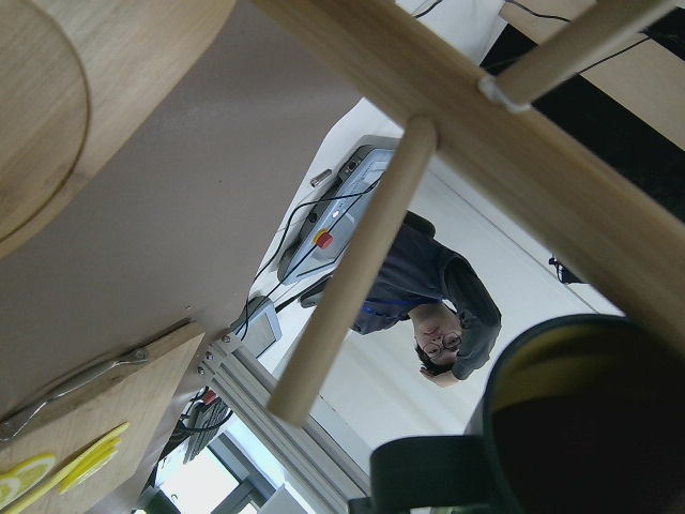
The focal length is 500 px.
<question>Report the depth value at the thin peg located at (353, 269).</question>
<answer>I'd estimate 11.7 cm.</answer>
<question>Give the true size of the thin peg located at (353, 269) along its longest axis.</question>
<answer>I'd guess 7.9 cm.</answer>
